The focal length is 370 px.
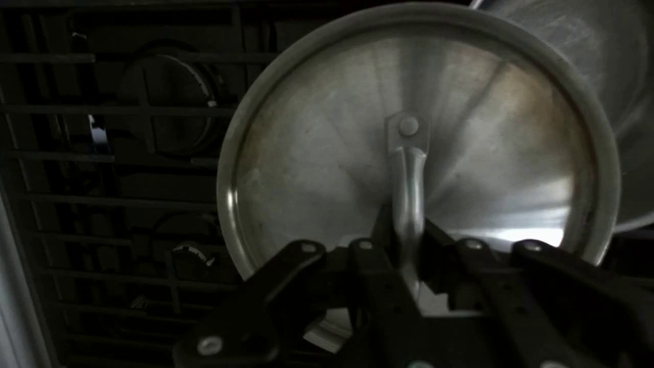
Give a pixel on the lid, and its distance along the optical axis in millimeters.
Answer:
(317, 154), 192 millimeters

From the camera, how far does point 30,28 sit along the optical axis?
395 millimetres

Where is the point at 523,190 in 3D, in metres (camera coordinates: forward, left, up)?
(0.179, -0.093, -0.002)

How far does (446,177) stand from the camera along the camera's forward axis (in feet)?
0.582

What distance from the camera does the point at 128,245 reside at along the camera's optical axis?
454mm

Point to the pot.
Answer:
(608,82)

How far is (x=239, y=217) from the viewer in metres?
0.202

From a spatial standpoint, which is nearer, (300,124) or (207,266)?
(300,124)

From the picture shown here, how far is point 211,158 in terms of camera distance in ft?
1.248

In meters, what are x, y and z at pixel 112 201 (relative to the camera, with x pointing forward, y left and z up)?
(0.421, 0.244, -0.017)

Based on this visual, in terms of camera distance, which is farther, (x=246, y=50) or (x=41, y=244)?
(x=41, y=244)

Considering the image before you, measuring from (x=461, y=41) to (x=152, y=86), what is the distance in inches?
13.54

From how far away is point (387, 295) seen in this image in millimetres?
94

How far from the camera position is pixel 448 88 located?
6.86 inches

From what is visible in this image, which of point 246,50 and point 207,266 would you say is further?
point 207,266

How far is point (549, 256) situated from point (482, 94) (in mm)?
85

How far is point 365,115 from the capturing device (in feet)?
0.602

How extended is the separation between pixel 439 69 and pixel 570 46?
0.650 ft

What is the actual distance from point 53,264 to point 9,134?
0.545 feet
